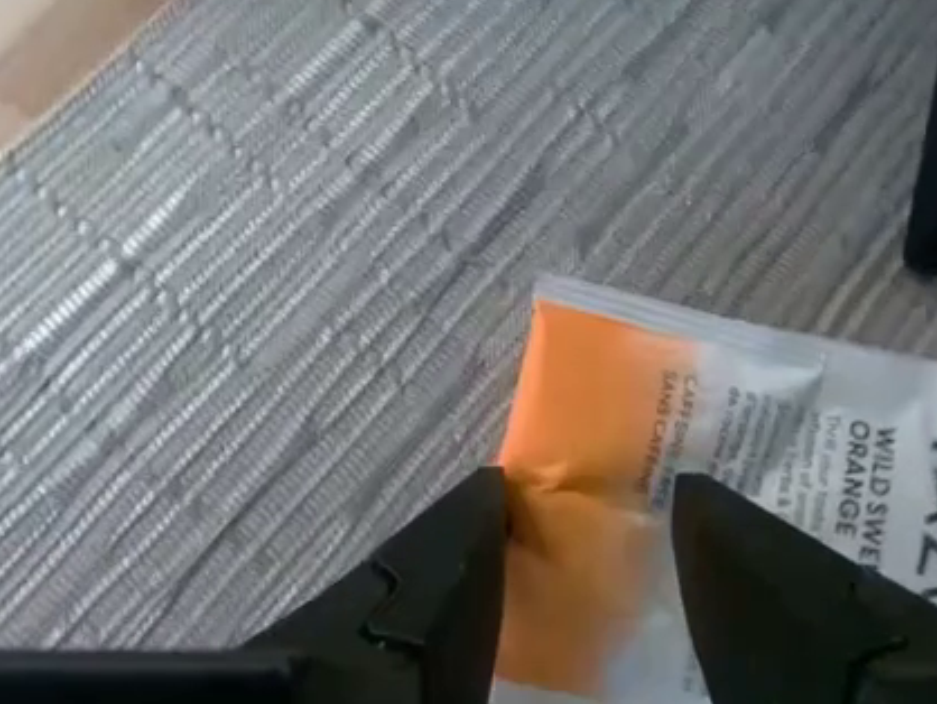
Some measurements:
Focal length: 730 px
1. How much do the fingers need to go left or right to get in line with the orange-and-white tea sachet at [778, 478]?
A: right by 2.8cm
B: left by 2.8cm
A
2. What's the approach distance from the fingertips to the orange-and-white tea sachet at [778, 478]? Report lengths in cm.
0.6cm
3. The orange-and-white tea sachet at [778, 478]: how far above or below the gripper axis, as the wrist camera sees it? Report lengths in cm.
Up by 0.2cm
